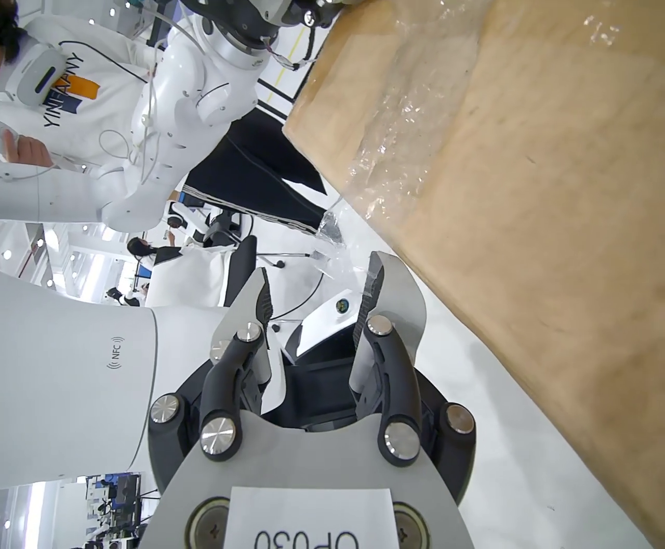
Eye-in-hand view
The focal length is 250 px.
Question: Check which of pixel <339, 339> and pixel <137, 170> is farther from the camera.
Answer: My answer is pixel <339, 339>.

